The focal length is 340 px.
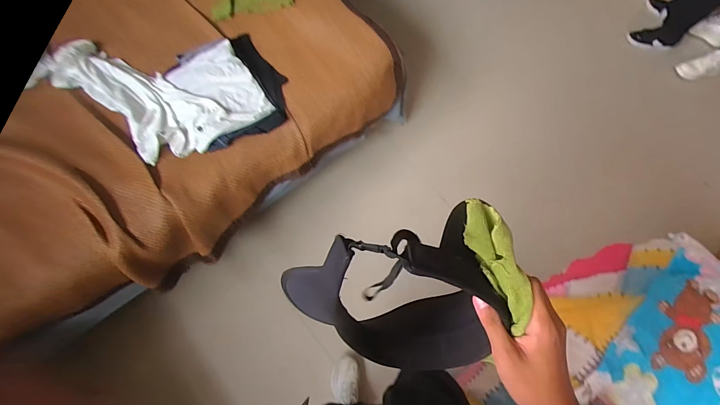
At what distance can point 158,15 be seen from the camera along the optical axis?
3.804 feet

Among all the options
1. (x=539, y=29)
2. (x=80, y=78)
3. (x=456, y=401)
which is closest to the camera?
(x=456, y=401)

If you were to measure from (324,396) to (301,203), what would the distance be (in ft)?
2.915

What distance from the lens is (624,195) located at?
6.656 feet

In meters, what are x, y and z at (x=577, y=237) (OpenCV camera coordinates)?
(1.304, 0.207, 2.064)

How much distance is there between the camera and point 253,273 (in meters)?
1.401

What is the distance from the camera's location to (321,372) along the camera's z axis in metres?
1.569

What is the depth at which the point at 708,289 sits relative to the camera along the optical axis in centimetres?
80.6

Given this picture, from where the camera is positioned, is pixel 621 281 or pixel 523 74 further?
pixel 523 74

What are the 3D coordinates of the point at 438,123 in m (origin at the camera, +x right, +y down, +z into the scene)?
(0.426, -0.430, 1.870)

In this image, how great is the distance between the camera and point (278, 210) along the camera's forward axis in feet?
4.396

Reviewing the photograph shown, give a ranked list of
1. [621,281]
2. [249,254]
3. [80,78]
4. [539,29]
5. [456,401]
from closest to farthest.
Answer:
[456,401] < [621,281] < [80,78] < [249,254] < [539,29]

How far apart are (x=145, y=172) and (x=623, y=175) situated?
7.909ft

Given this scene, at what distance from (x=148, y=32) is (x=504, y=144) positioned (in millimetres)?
1824

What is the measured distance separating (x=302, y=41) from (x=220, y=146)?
47.0 centimetres

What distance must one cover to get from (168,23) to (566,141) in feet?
6.957

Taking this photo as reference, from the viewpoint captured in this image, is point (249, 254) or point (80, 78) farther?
point (249, 254)

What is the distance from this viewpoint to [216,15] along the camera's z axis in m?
1.224

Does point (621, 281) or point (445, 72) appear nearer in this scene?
point (621, 281)

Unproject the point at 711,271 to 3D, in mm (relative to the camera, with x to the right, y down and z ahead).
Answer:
(842, 165, 826)

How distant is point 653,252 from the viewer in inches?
35.36

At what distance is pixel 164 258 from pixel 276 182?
40.2 centimetres

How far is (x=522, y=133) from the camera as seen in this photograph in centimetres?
208.2
